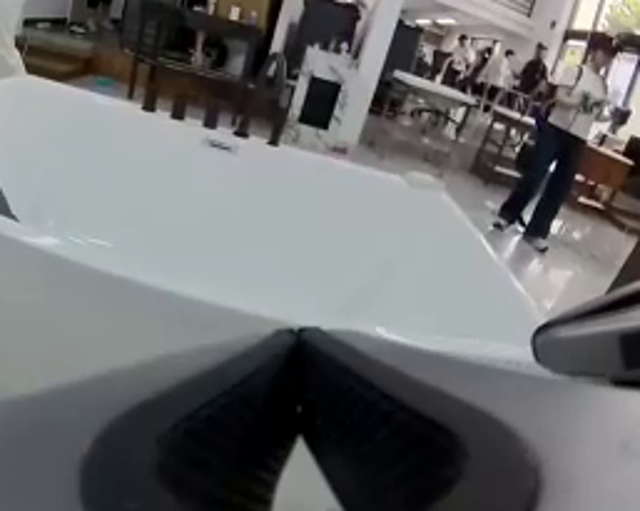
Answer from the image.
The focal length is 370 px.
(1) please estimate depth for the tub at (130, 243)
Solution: It's 108.5cm away.
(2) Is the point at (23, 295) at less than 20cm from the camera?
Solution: No.
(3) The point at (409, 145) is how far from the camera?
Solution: Its depth is about 372.3cm.
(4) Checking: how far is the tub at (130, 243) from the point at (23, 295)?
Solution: Roughly 63.0cm in a straight line.
